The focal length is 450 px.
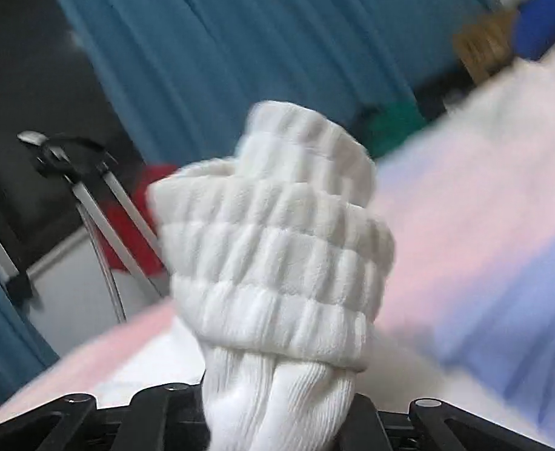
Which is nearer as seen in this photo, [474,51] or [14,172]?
[474,51]

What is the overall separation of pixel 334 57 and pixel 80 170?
3.164ft

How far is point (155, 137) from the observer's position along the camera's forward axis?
1546 millimetres

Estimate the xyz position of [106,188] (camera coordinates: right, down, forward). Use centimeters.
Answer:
(-52.9, -12.0, 134.5)

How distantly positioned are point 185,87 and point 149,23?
0.286 metres

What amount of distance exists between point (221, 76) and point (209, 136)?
0.731ft

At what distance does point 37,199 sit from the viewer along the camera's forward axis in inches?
66.85

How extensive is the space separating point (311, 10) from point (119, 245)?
1.071 metres

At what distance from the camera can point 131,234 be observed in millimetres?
1355

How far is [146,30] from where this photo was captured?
149.5cm

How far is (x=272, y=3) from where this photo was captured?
1.533 m

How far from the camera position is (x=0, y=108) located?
1.631m

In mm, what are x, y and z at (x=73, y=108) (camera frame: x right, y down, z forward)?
(-806, -481, 1649)

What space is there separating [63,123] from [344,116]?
3.610ft

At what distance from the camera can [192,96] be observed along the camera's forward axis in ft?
5.094

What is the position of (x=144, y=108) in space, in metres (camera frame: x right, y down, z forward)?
(-0.466, -0.420, 1.530)

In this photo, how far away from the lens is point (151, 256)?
1358mm

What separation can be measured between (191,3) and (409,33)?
2.708 ft

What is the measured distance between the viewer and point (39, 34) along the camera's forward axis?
5.207 feet
